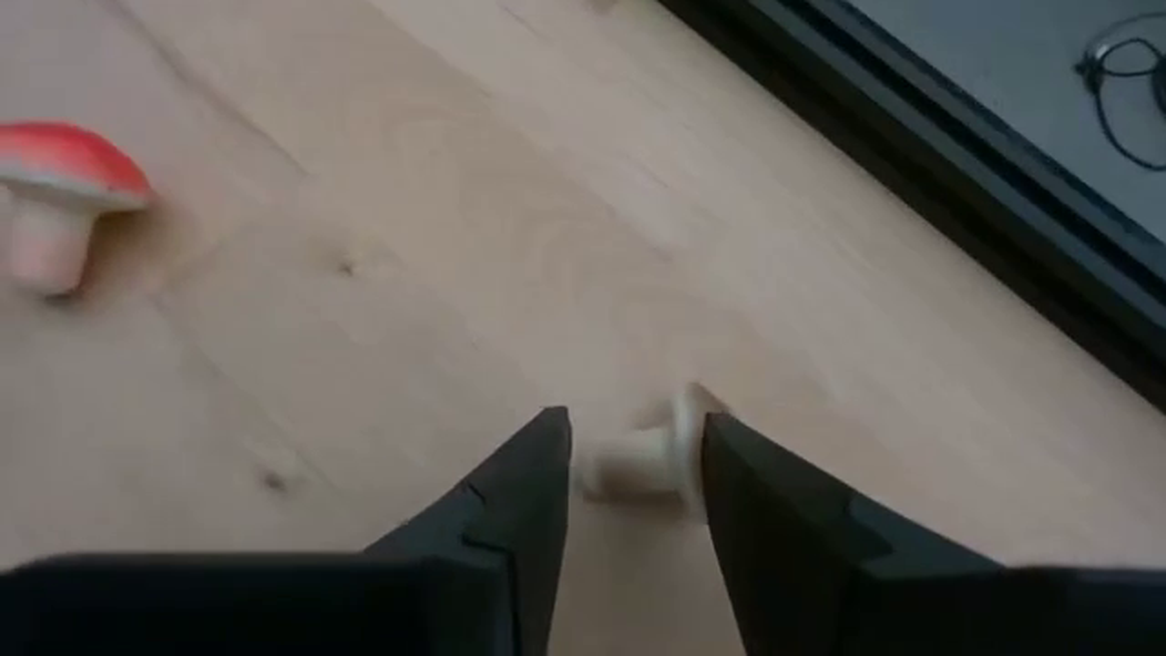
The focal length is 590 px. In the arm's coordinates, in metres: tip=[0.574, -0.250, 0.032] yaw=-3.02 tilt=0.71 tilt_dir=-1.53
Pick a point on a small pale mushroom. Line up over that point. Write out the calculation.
Small pale mushroom: at (636, 461)
Where the gripper would land: (627, 454)
Error right in the picture ≈ 0.002 m
Error up in the picture ≈ -0.002 m
Picture right, in the arm's axes = (cos(yaw), sin(yaw)) = (cos(-3.02), sin(-3.02)) = (-0.993, -0.121)
Picture up, in the arm's axes = (-sin(yaw), cos(yaw)) = (0.121, -0.993)
Move = error right * picture right + error up * picture up = 0.002 * (-0.993, -0.121) + (-0.002) * (0.121, -0.993) = (-0.002, 0.002) m
Target = tip + move = (0.574, -0.250) + (-0.002, 0.002) = (0.572, -0.248) m
Length of the move = sqrt((-0.002)^2 + 0.002^2) = 0.003 m
Lined up to begin with (within 0.02 m)? 0.003 < 0.02, so yes
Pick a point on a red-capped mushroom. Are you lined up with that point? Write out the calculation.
Red-capped mushroom: at (53, 197)
Where the gripper would land: (627, 454)
Error right in the picture ≈ -0.123 m
Error up in the picture ≈ 0.048 m
Picture right, in the arm's axes = (cos(yaw), sin(yaw)) = (cos(-3.02), sin(-3.02)) = (-0.993, -0.121)
Picture up, in the arm's axes = (-sin(yaw), cos(yaw)) = (0.121, -0.993)
Move = error right * picture right + error up * picture up = -0.123 * (-0.993, -0.121) + 0.048 * (0.121, -0.993) = (0.128, -0.033) m
Target = tip + move = (0.574, -0.250) + (0.128, -0.033) = (0.702, -0.283) m
Length of the move = sqrt(0.128^2 + (-0.033)^2) = 0.132 m
Lined up (within 0.02 m)? 0.132 >= 0.02, so no
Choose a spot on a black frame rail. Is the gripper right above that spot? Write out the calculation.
Black frame rail: at (948, 164)
Where the gripper would land: (627, 454)
Error right in the picture ≈ 0.086 m
Error up in the picture ≈ 0.075 m
Picture right, in the arm's axes = (cos(yaw), sin(yaw)) = (cos(-3.02), sin(-3.02)) = (-0.993, -0.121)
Picture up, in the arm's axes = (-sin(yaw), cos(yaw)) = (0.121, -0.993)
Move = error right * picture right + error up * picture up = 0.086 * (-0.993, -0.121) + 0.075 * (0.121, -0.993) = (-0.076, -0.085) m
Target = tip + move = (0.574, -0.250) + (-0.076, -0.085) = (0.498, -0.335) m
Length of the move = sqrt((-0.076)^2 + (-0.085)^2) = 0.114 m
Lined up (within 0.02 m)? 0.114 >= 0.02, so no
